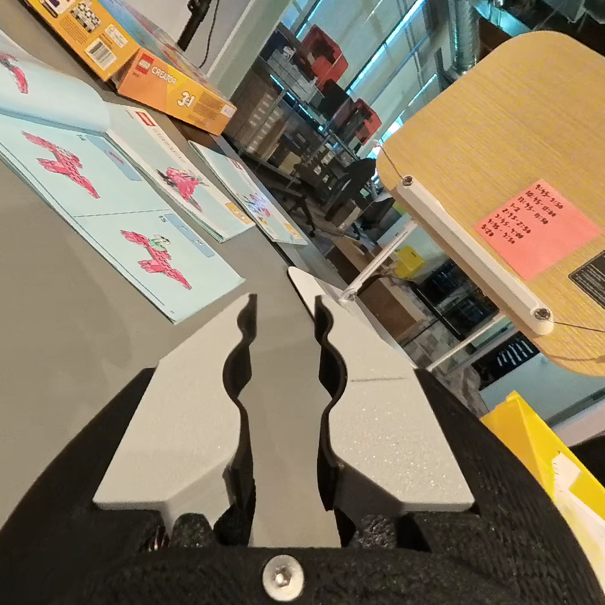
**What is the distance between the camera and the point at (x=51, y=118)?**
11.1 inches

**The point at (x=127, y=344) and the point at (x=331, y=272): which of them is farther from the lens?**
the point at (x=331, y=272)

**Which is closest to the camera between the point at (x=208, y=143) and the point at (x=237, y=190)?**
the point at (x=237, y=190)

